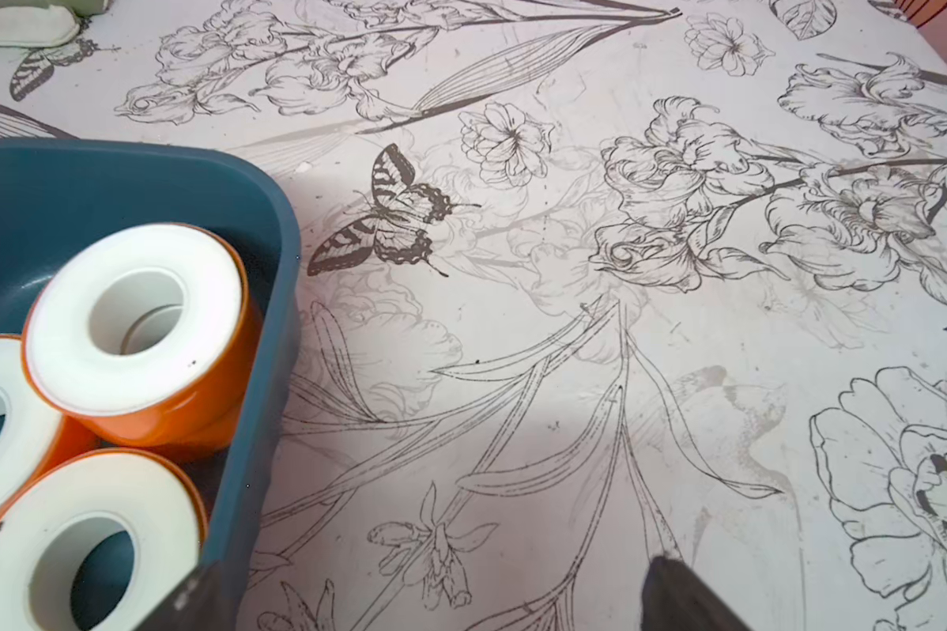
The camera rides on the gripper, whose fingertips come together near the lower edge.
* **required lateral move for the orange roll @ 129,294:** Left.
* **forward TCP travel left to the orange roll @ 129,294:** 104 mm.
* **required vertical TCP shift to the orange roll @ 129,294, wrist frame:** 3 mm up.
